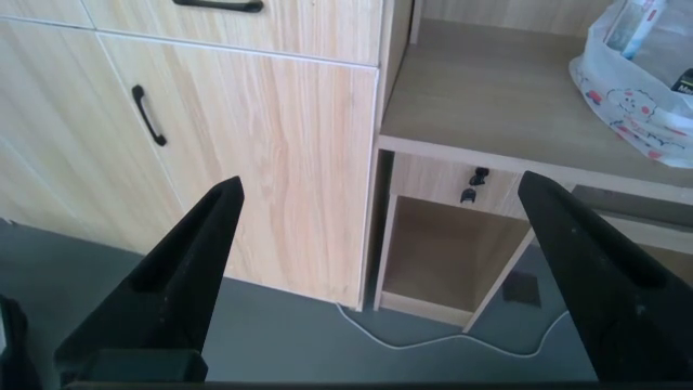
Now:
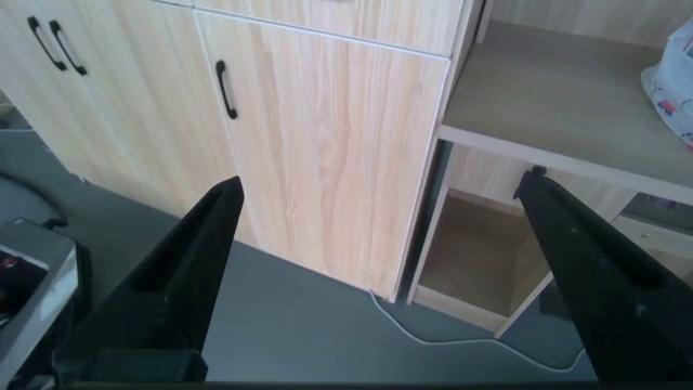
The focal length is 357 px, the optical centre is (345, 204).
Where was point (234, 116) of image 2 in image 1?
[162, 142]
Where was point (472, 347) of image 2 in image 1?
[442, 345]
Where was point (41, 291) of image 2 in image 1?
out of view
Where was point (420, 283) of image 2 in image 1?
[384, 289]
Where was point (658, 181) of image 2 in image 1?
[594, 173]
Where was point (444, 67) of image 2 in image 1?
[373, 77]
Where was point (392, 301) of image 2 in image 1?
[359, 310]
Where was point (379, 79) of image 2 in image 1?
[309, 93]
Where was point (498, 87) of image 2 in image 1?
[435, 88]
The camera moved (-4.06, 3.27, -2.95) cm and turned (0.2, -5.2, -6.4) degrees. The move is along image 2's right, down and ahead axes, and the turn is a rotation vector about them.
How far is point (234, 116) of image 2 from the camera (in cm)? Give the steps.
In image 1: (162, 142)
Lens distortion: small
Corrected for the turn = (162, 142) rotated by (-0.2, 5.2, 6.4) degrees = (209, 128)
Disparity in x = 209 - 234 = -25 px
Pixels from centre = 209 - 345 = -136 px
Depth = (focal length · move right - pixels from centre · move ahead) / disparity = (357 · (-4.06) - (-136) · (-2.95)) / (-25) = (-1449.42 - 401.2) / (-25) = -1850.62 / (-25) = 74.0 cm
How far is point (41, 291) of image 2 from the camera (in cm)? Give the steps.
In image 1: out of view, so can't triangulate
Estimated depth ≈ 93.3 cm
